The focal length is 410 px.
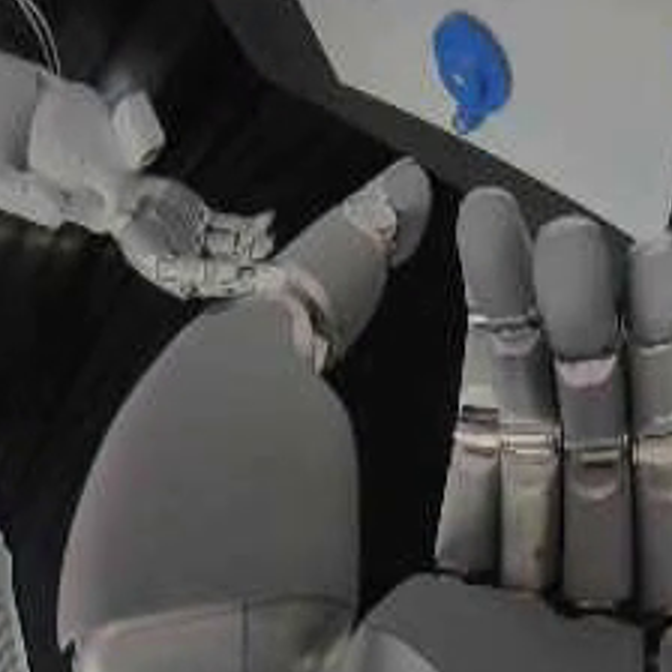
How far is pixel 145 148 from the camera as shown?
33.2 cm

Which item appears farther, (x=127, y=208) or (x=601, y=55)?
(x=127, y=208)

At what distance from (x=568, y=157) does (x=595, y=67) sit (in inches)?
2.74

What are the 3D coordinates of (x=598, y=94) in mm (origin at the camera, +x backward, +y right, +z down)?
(-169, 134, -106)

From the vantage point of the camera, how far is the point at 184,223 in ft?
1.259

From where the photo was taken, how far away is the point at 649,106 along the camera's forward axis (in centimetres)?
14.5

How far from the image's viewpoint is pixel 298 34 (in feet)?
1.472

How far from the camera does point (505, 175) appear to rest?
0.312m

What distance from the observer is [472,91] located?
229 millimetres

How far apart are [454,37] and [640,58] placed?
0.378 feet

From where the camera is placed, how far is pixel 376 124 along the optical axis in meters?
0.463

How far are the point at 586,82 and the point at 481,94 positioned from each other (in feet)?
0.236

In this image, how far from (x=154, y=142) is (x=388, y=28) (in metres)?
0.214

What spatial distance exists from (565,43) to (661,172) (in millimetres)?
77

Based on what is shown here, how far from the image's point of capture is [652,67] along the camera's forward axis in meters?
0.130

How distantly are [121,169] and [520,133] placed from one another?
1.092 feet

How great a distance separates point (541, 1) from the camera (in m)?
0.159

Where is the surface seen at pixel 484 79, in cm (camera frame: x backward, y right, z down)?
(-22.2, 8.7, -13.0)

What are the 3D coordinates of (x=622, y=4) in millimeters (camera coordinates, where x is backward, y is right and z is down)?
(-123, 117, -119)
